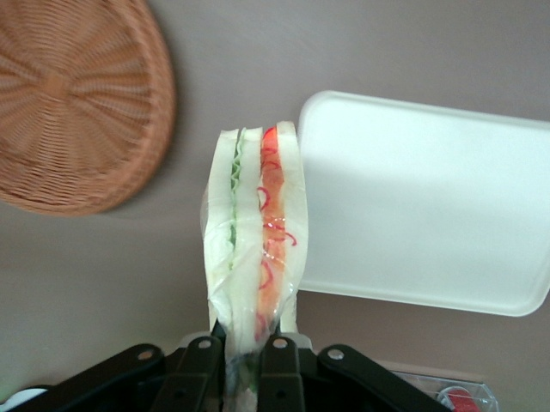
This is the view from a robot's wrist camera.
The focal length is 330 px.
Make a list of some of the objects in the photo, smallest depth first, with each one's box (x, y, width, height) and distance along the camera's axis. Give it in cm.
- brown wicker basket: [0, 0, 175, 215]; 38.7 cm
- white plastic tray: [299, 92, 251, 224]; 43.5 cm
- clear plastic container: [394, 372, 106, 40]; 53.2 cm

